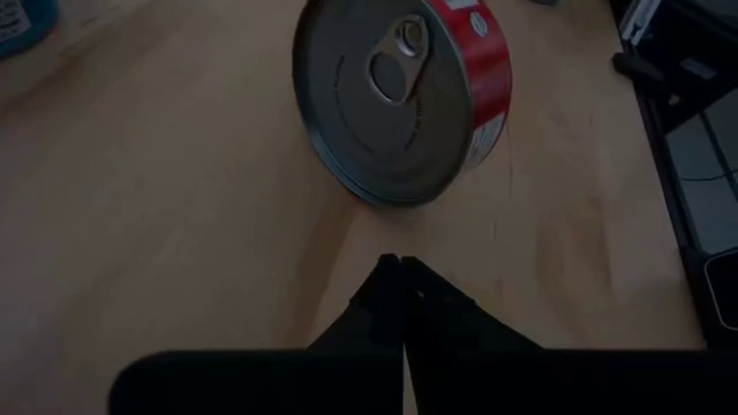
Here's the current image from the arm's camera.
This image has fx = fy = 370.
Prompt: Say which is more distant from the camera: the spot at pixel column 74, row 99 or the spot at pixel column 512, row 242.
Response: spot at pixel column 512, row 242

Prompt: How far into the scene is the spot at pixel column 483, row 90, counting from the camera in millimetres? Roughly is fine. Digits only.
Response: 114

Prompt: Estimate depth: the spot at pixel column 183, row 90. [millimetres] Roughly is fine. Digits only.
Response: 169

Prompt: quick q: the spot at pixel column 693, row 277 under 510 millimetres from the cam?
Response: Yep.

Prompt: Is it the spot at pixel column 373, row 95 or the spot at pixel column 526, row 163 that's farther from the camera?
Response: spot at pixel column 526, row 163

